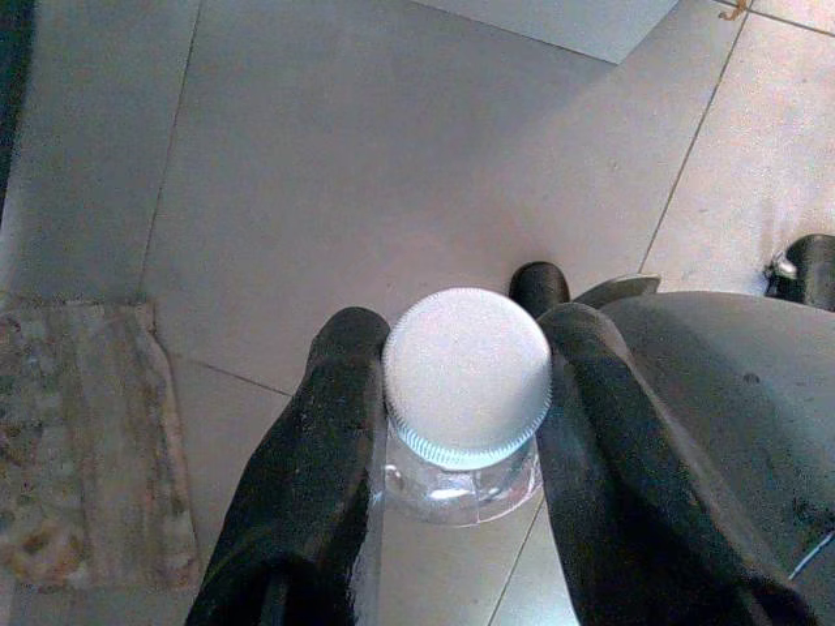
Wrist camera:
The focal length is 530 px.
Input: Measure the width of the white ribbed cap located at (465, 357) from the image. Give it in m. Return JSON.
Output: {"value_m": 0.026}
